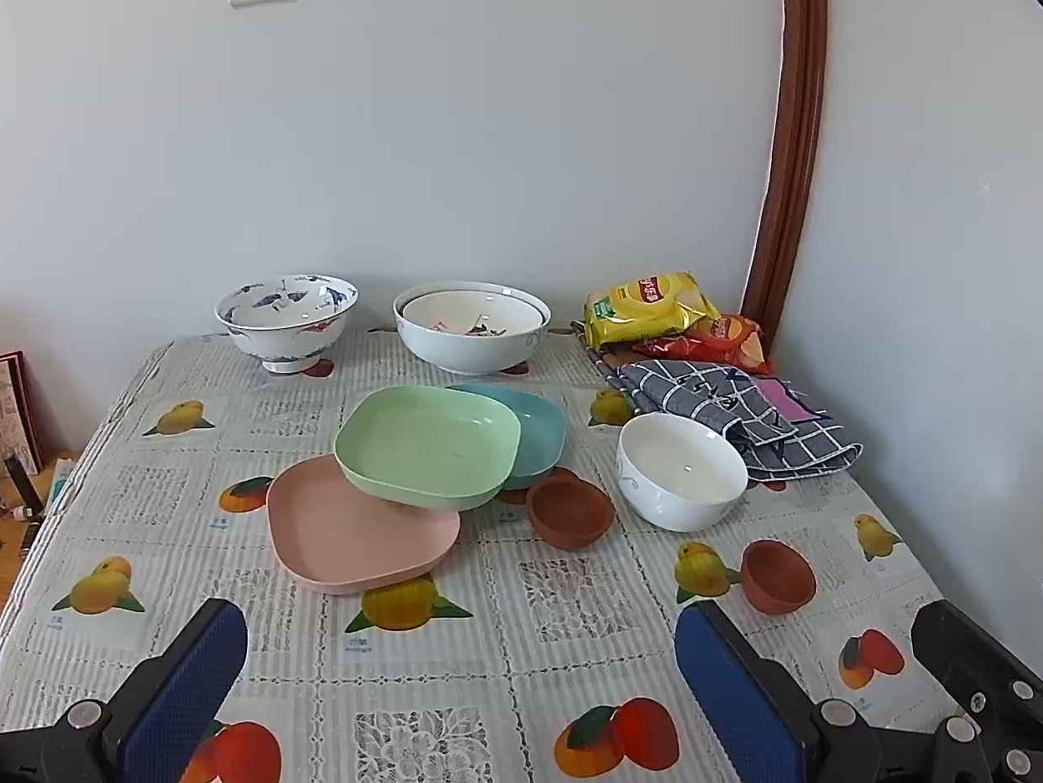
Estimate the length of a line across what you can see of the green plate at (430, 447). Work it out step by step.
Real size: about 14.5 cm
Opposite edges: (338, 431), (513, 461)
Size in the image = sqrt((513 - 338)^2 + (461 - 431)^2) = 178 px
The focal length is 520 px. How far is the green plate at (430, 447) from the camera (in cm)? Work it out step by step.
Distance = focal length * real size / size in the image = 520 * 14.5 / 178 = 42.4 cm
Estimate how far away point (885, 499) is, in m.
0.556
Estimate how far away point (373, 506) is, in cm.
42.1
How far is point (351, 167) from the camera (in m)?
0.598
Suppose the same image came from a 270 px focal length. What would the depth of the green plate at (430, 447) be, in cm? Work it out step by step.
Distance = focal length * real size / size in the image = 270 * 14.5 / 178 = 22.0 cm
